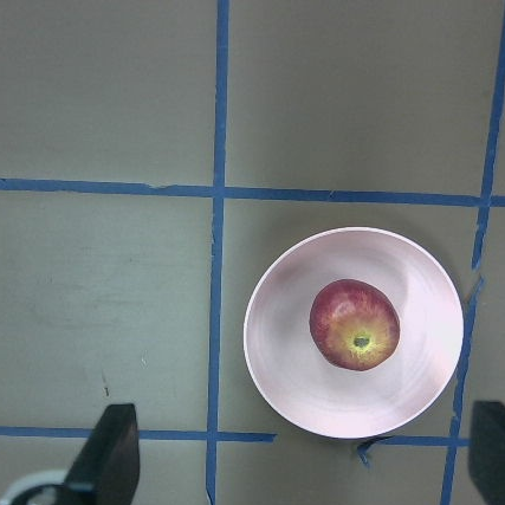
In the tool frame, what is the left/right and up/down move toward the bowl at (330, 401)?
Right: 4.5 centimeters / down: 14.6 centimeters.
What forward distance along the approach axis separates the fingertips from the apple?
27.4 centimeters.
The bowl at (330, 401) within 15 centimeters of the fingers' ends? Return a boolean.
False
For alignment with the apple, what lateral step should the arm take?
Right: 5.4 centimeters.
